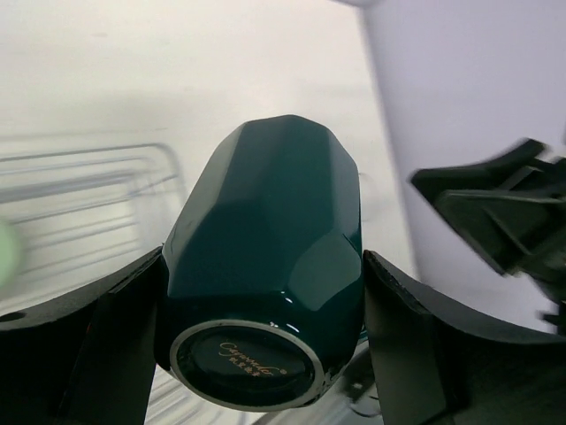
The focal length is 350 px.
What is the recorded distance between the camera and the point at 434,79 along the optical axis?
767 mm

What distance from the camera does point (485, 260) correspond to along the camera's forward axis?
0.260 meters

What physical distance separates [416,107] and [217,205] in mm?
815

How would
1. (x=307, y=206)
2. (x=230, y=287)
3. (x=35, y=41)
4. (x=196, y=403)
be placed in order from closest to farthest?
(x=230, y=287)
(x=307, y=206)
(x=35, y=41)
(x=196, y=403)

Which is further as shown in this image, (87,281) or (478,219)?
(87,281)

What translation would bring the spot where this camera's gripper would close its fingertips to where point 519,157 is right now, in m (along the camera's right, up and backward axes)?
(0.203, 0.065, -0.134)

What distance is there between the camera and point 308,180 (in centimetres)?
12.6

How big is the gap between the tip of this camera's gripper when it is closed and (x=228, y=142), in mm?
53

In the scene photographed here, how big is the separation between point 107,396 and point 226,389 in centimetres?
3.4

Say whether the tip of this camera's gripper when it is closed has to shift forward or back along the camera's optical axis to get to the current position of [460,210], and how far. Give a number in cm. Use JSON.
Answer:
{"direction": "forward", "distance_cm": 9.2}

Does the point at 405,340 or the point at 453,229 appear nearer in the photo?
the point at 405,340

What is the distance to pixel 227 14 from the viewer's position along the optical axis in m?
0.549

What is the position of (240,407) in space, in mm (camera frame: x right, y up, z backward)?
(-13, -61, -109)

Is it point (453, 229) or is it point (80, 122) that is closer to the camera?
point (453, 229)

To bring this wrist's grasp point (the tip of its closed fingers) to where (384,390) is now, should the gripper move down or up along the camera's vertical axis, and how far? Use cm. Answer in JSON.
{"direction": "down", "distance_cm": 4.1}

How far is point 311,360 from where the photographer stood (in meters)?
0.094

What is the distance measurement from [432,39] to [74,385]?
0.883m

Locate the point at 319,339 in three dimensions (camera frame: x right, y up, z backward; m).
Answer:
(0.010, -0.034, -0.093)

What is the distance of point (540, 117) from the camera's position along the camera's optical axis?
0.647 m

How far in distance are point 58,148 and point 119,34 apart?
170 millimetres

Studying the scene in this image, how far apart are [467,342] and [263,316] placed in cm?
4.6

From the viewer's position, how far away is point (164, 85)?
466 mm

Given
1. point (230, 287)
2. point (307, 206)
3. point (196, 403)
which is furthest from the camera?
point (196, 403)

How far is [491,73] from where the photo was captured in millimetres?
689

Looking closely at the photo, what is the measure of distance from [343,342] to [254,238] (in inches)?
1.55

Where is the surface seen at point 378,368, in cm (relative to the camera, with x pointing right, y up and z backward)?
(3.4, -5.4, -12.1)

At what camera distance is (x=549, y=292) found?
313 mm
